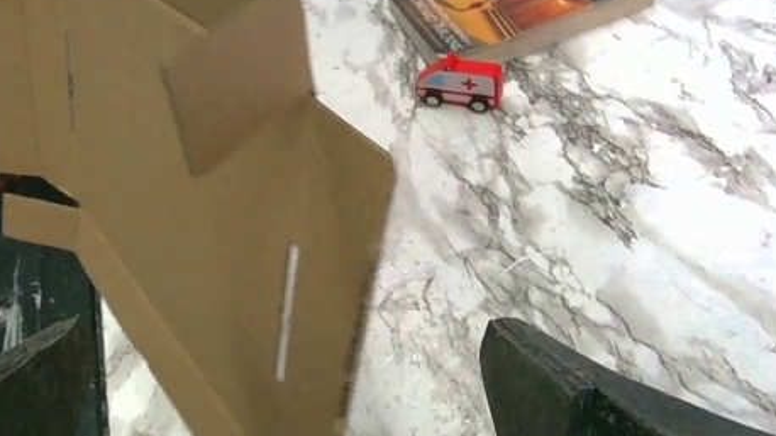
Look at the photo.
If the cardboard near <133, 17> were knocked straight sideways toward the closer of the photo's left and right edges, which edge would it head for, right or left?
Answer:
left
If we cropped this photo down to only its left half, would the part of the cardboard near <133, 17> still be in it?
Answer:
yes
